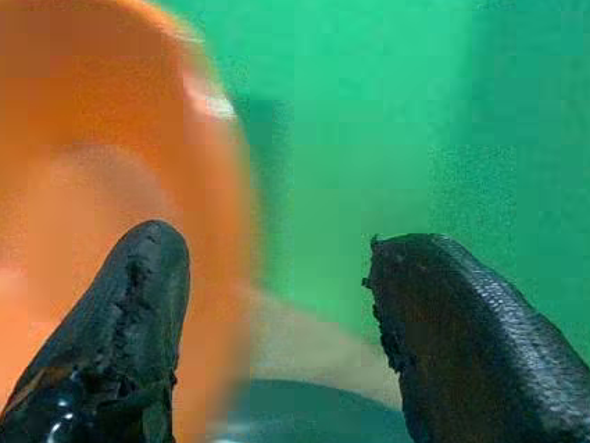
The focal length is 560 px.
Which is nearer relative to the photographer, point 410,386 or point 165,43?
point 410,386

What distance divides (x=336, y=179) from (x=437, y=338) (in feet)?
1.193

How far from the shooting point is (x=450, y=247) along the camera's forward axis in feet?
0.291

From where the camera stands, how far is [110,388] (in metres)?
0.063

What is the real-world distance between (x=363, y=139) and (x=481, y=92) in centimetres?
9.3

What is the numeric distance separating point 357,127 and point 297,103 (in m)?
0.061

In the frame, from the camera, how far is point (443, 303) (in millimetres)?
79

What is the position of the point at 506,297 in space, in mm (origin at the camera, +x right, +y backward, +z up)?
(27, -75, -10)

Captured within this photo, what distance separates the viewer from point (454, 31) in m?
0.353

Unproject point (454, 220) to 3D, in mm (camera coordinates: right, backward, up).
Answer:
(104, -380, 1)

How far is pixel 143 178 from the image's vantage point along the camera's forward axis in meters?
0.219

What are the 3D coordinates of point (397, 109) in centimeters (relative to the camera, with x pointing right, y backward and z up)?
(7.0, -39.2, 7.7)

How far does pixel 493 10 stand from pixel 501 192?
10.8 centimetres

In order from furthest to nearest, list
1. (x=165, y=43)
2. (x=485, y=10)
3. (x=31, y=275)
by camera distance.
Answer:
1. (x=485, y=10)
2. (x=31, y=275)
3. (x=165, y=43)

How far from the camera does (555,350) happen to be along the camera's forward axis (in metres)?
0.067

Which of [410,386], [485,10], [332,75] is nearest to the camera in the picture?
[410,386]

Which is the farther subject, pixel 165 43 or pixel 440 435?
pixel 165 43

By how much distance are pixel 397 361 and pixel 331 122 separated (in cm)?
35.4

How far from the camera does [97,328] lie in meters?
0.067

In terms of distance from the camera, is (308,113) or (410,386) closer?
(410,386)

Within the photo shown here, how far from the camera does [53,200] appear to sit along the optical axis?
0.798 feet

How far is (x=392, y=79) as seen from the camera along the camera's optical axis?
39.0 centimetres

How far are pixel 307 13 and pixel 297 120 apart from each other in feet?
0.270
